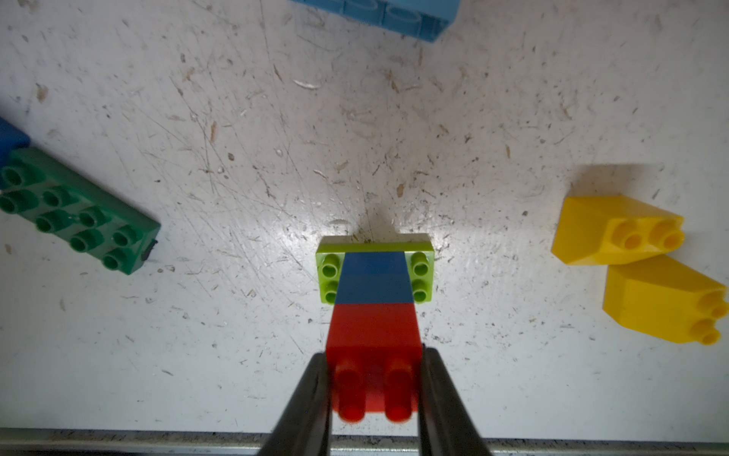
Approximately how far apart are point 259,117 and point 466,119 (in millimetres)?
98

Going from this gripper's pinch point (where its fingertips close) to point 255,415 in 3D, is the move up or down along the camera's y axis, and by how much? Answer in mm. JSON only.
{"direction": "down", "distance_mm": 85}

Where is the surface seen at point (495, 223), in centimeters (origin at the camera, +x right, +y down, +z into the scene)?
(6.9, 0.0, 14.1)

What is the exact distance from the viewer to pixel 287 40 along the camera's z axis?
0.109 meters

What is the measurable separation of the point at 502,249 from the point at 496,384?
0.342ft

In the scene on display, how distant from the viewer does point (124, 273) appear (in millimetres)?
136

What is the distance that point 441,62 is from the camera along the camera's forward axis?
0.113 m

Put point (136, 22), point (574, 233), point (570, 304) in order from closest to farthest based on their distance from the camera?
point (136, 22)
point (574, 233)
point (570, 304)

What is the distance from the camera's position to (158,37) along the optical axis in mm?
108

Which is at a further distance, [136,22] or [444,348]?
[444,348]

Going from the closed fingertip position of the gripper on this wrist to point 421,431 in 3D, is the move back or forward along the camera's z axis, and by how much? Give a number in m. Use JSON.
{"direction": "back", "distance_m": 0.020}

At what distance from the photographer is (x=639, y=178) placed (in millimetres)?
133

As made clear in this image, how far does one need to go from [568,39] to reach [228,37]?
14.7 centimetres

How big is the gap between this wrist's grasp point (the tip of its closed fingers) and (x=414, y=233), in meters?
0.070

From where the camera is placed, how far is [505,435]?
207 mm

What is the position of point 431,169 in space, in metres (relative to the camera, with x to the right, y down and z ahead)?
(0.032, -0.025, 0.130)

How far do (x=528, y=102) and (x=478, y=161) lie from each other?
0.106ft

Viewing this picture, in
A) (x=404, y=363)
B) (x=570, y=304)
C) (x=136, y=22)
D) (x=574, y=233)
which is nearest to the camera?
(x=404, y=363)

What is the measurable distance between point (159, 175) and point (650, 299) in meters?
0.263

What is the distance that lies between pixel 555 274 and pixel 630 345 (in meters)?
0.086

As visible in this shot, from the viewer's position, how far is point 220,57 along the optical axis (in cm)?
11.1

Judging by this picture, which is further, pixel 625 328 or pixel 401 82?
pixel 625 328

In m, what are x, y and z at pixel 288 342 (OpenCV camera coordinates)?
(-0.054, 0.073, 0.168)

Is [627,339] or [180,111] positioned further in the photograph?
[627,339]

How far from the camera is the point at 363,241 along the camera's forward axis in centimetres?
14.4

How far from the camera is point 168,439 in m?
0.203

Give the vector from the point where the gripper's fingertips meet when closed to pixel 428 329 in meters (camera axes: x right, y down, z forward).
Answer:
(0.038, 0.014, 0.071)
